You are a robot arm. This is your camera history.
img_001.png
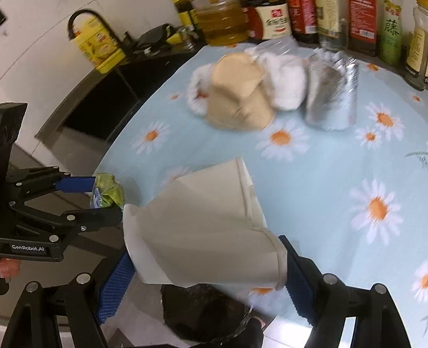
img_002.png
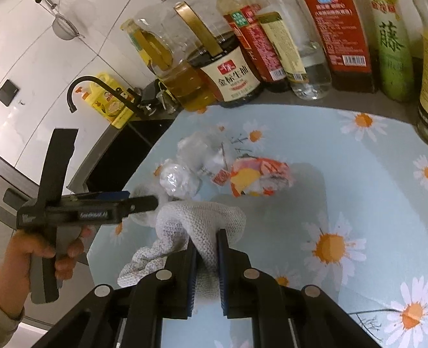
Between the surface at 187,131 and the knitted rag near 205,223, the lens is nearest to the knitted rag near 205,223.
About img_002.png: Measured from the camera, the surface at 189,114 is 0.42 metres away.
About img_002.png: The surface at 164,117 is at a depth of 0.51 metres.
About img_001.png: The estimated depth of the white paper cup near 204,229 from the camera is 0.10 metres.
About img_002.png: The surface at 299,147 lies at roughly 0.22 metres from the camera.
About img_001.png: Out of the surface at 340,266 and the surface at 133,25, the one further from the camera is the surface at 133,25.
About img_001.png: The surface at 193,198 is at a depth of 0.12 metres.
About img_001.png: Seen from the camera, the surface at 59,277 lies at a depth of 0.68 metres.
